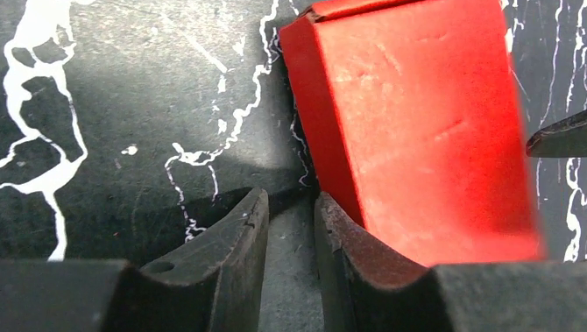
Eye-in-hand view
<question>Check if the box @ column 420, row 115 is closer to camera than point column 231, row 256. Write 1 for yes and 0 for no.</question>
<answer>0</answer>
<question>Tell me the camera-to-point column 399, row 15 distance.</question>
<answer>about 0.131 meters</answer>
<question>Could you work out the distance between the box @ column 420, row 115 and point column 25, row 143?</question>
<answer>about 0.128 meters</answer>
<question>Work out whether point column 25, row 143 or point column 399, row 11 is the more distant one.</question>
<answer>point column 399, row 11</answer>
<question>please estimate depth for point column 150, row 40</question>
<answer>about 0.120 meters</answer>
